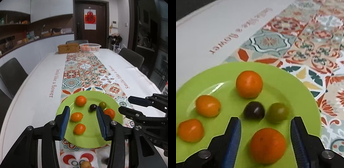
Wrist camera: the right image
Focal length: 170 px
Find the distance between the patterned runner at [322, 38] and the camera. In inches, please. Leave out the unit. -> 15.4
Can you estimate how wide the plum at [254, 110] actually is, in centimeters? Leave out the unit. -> 2.8
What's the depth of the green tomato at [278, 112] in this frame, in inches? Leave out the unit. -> 8.5
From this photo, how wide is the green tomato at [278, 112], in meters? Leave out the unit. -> 0.027
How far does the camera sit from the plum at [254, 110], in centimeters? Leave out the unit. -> 21.9
